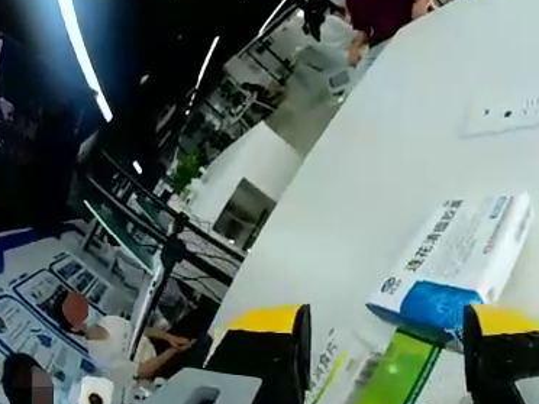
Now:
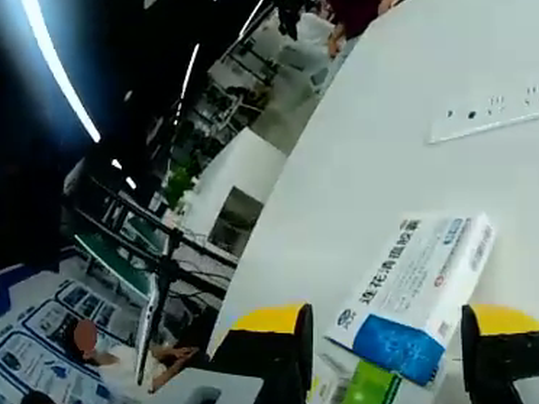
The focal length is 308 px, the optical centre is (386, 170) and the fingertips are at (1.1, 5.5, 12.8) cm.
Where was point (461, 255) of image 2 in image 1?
[506, 228]
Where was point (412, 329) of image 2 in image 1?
[464, 290]
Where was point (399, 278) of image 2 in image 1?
[447, 247]
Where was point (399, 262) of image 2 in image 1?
[445, 234]
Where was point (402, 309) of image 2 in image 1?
[452, 273]
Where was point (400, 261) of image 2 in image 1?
[446, 233]
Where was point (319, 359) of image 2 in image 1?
[348, 336]
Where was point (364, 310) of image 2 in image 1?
[410, 277]
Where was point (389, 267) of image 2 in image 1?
[434, 239]
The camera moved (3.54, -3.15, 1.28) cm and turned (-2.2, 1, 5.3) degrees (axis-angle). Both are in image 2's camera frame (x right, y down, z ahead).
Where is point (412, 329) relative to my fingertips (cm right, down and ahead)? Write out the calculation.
Match in image 1: (464, 290)
Lens distortion: too large to triangulate
Depth ≈ 16.2 cm
Right of the camera ≈ 1.5 cm
Down from the camera ≈ 9.3 cm
Offset = (right, down, depth) − fingertips = (1.5, 9.3, 16.2) − (1.1, 5.5, 12.8) = (0.4, 3.8, 3.4) cm
Between the fingers? no
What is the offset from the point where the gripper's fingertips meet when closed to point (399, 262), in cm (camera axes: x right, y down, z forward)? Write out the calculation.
Match in image 1: (445, 234)
Lens distortion: small
Corrected for the turn = (445, 234) rotated by (2.2, -1, -5.3) degrees = (444, 216)
Shift in y = 216 − 262 = -46 px
Pixels from centre = 216 − 170 = 46 px
Depth = (focal length × move down − pixels from centre × move ahead) / shift = (308 × (-3.15) − 46 × 1.28) / (-46) = (-970.2 − 58.88) / (-46) = -1029.08 / (-46) = 22.4 cm
Right of the camera ≈ 1.0 cm
Down from the camera ≈ 6.9 cm
Offset = (right, down, depth) − fingertips = (1.0, 6.9, 22.4) − (1.1, 5.5, 12.8) = (-0.1, 1.4, 9.6) cm
Between the fingers? no
